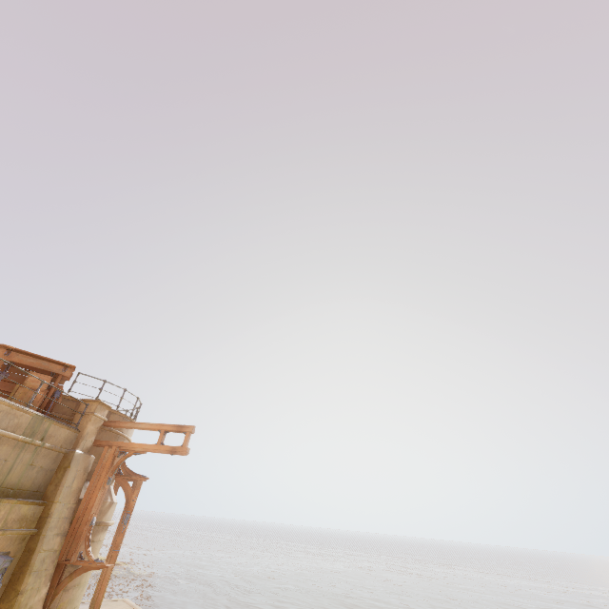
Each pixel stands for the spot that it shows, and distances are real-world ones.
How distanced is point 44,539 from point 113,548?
5139mm

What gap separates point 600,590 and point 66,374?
348 ft

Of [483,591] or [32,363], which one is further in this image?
[483,591]

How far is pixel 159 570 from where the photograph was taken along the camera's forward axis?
39.5 metres

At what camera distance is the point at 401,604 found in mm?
33562

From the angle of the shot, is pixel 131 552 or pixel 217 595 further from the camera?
pixel 131 552

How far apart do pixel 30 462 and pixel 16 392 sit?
7.46 ft

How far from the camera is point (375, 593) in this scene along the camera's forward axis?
126 feet

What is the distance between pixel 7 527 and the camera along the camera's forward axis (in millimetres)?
8164

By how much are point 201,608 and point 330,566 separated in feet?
150

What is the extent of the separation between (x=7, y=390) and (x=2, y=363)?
2.98 ft

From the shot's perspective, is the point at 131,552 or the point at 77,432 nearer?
the point at 77,432

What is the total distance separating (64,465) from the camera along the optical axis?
32.5ft

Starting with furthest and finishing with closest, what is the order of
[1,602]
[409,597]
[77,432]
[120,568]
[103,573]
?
[409,597], [120,568], [103,573], [77,432], [1,602]

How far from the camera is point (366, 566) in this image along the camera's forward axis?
65.8m

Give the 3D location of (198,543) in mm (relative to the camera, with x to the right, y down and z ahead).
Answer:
(-27788, 62679, 79750)

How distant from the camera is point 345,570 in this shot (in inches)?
2229

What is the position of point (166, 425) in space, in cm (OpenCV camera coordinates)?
(-539, 473, 1186)

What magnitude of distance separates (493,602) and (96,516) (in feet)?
176

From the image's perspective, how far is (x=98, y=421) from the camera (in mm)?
11336

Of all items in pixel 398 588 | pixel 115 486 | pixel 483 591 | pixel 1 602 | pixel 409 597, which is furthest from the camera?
pixel 483 591

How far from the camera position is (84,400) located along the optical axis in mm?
11312

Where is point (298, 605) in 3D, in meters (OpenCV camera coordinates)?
(-0.59, 28.74, 29.06)
